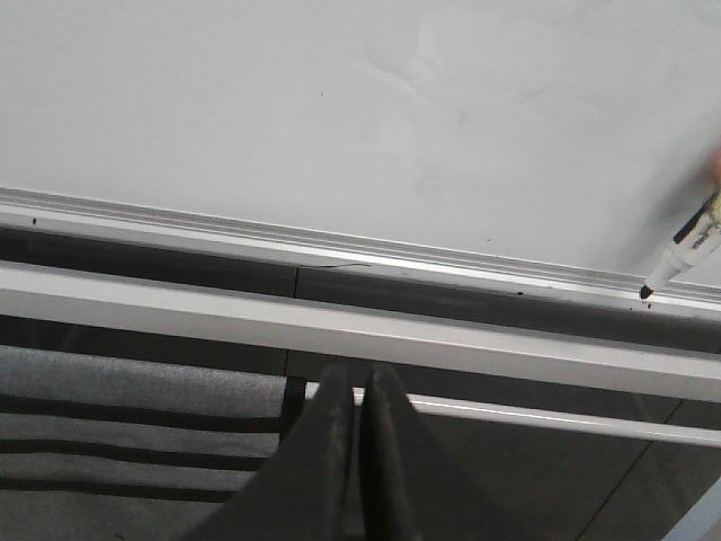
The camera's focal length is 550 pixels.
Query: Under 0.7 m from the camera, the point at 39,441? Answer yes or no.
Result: Yes.
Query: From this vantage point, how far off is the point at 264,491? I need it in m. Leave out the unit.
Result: 0.069
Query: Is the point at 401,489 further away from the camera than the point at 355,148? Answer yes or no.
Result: No.
